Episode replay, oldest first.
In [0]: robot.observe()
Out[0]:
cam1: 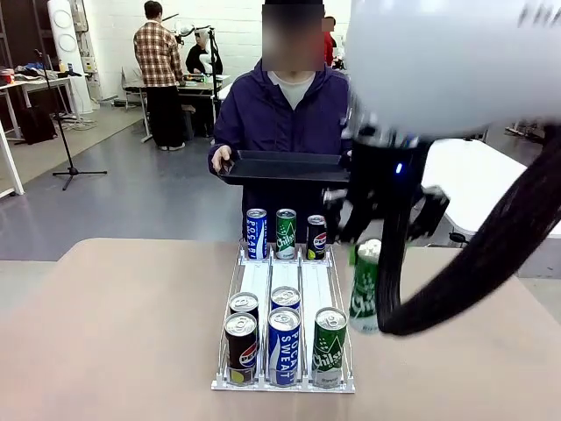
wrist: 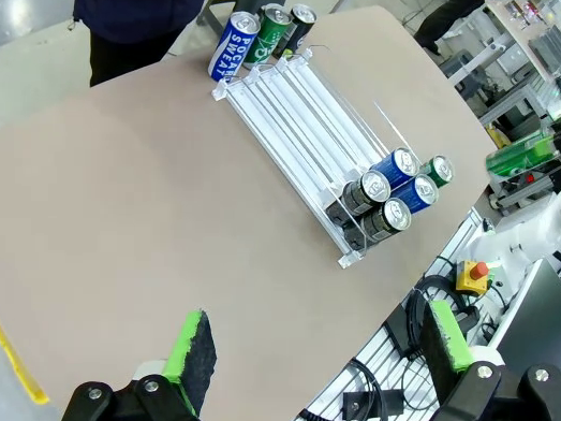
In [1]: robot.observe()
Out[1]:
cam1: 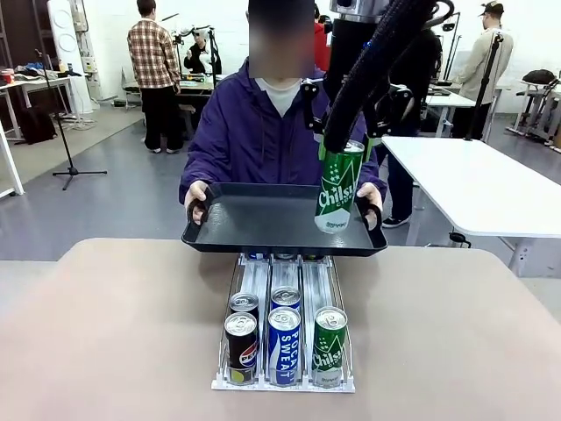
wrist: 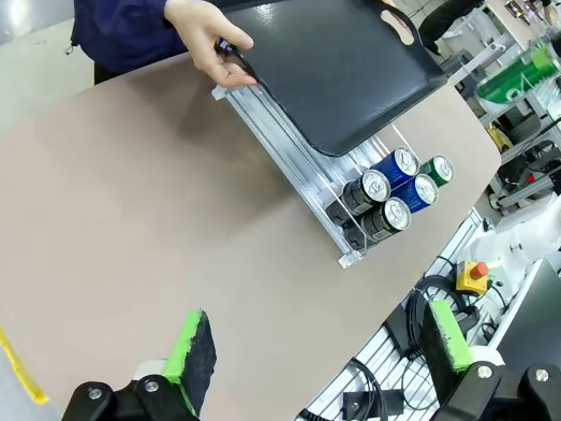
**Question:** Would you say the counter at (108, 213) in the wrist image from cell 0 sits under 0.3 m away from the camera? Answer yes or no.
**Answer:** No.

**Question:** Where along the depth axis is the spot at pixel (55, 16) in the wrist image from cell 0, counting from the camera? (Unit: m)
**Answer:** 1.55 m.

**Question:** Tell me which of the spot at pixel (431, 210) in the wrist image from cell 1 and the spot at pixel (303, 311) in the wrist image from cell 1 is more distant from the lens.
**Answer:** The spot at pixel (431, 210) in the wrist image from cell 1.

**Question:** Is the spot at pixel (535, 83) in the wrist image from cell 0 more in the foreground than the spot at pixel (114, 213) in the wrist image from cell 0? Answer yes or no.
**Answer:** No.

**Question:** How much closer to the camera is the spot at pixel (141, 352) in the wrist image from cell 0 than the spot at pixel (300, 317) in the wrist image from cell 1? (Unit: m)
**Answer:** 0.11 m.

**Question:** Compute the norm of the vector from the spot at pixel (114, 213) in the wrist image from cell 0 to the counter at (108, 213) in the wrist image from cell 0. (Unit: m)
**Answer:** 0.01 m.

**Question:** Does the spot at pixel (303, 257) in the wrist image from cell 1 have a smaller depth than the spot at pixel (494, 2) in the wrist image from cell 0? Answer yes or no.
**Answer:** Yes.

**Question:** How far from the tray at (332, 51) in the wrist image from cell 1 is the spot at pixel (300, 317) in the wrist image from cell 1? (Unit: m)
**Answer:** 0.42 m.

